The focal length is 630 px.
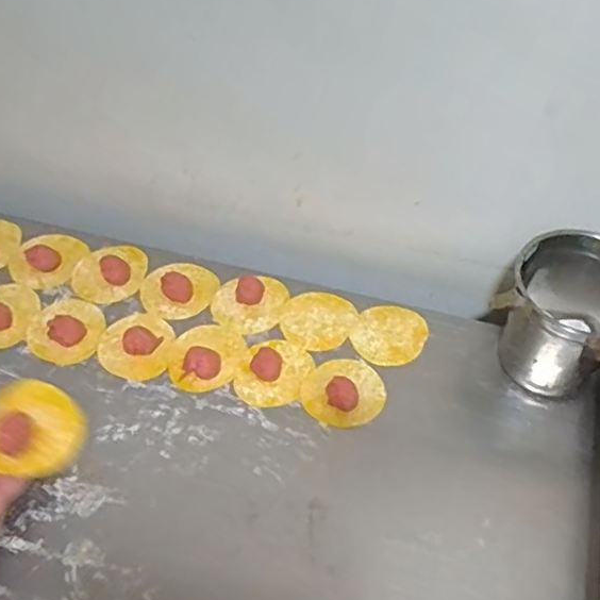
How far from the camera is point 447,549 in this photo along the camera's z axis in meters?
0.562

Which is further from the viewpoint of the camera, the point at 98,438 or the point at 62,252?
the point at 62,252

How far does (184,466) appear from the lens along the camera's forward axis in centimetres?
62.0

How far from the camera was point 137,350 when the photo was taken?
2.300 ft

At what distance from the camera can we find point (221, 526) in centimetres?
57.7

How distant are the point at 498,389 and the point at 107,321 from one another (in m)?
0.441

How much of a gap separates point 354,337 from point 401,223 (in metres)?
0.139

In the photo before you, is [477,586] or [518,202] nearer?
[477,586]

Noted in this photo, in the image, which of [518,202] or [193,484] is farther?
[518,202]

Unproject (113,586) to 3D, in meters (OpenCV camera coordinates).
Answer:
(-0.163, 0.252, 0.546)

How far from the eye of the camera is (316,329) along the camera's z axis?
72.0 cm

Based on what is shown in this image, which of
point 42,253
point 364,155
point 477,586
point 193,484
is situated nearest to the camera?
point 477,586

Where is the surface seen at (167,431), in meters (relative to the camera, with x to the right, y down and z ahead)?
(-0.133, 0.134, 0.643)

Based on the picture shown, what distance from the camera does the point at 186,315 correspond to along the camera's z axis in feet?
2.408

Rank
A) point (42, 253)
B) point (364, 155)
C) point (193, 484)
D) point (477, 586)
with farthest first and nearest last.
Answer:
1. point (42, 253)
2. point (364, 155)
3. point (193, 484)
4. point (477, 586)

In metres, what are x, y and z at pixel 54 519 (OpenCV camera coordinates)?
(-0.227, 0.206, 0.592)

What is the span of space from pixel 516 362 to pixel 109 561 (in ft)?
1.477

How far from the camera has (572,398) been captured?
663mm

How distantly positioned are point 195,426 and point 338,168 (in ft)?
1.012

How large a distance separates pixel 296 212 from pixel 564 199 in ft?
0.967

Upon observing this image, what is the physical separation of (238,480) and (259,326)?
18.6 cm

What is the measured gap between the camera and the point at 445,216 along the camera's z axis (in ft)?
2.339

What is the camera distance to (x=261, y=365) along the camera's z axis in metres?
0.689
